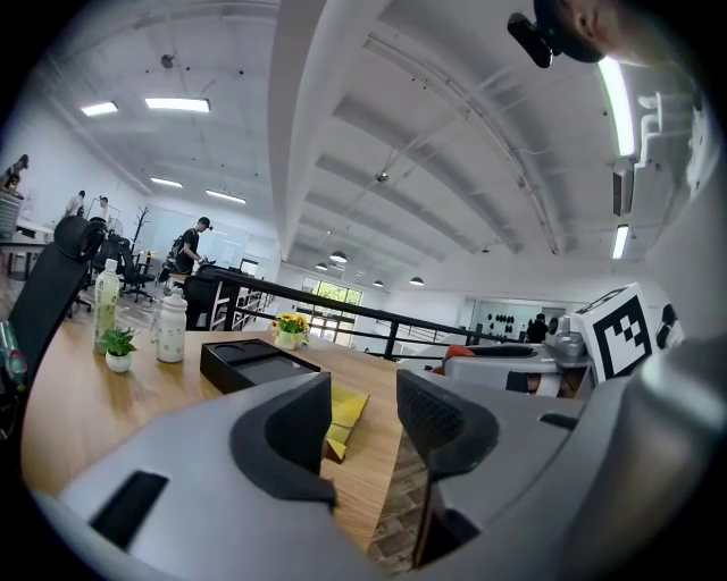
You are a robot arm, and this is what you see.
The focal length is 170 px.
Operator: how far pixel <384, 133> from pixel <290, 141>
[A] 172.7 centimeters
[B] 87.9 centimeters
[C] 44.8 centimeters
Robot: A
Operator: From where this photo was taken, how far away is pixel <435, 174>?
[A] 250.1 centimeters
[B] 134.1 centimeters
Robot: A
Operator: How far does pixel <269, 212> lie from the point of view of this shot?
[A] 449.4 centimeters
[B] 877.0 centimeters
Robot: A
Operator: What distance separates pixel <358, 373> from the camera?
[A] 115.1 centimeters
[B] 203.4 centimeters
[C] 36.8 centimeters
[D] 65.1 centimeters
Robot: D
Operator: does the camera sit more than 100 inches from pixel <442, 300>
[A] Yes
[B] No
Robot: A
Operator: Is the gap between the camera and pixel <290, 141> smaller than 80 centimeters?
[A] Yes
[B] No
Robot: B
